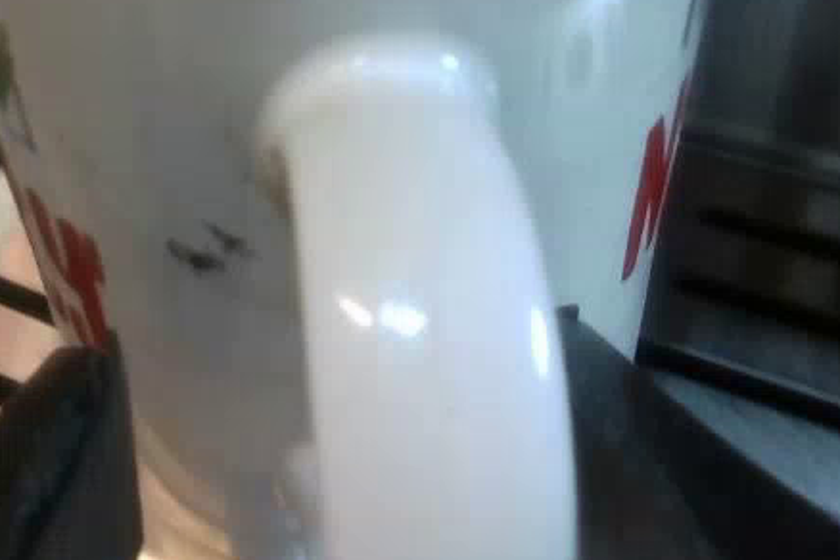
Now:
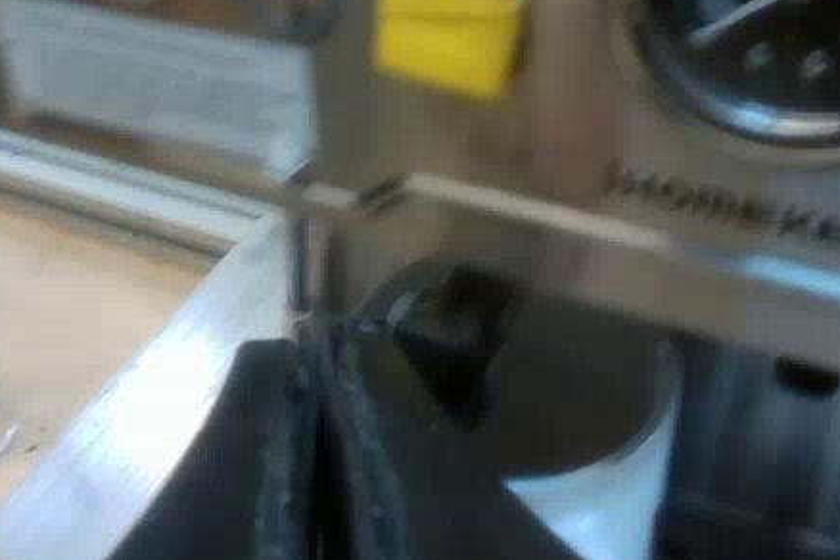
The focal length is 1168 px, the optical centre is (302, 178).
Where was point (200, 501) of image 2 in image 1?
on the gripper
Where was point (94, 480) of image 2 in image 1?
out of view
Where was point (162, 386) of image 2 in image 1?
out of view
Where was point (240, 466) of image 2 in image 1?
on the gripper
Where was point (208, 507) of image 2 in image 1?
on the gripper
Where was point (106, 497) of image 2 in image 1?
out of view
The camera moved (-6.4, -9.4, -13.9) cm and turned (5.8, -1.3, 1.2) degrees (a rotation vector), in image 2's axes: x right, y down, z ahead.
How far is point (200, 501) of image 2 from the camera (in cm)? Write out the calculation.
Same point in image 1: it moves with the camera, so can't triangulate
Estimated depth ≈ 8.6 cm
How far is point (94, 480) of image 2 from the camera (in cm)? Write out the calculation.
Same point in image 1: out of view, so can't triangulate
Estimated depth ≈ 39.5 cm
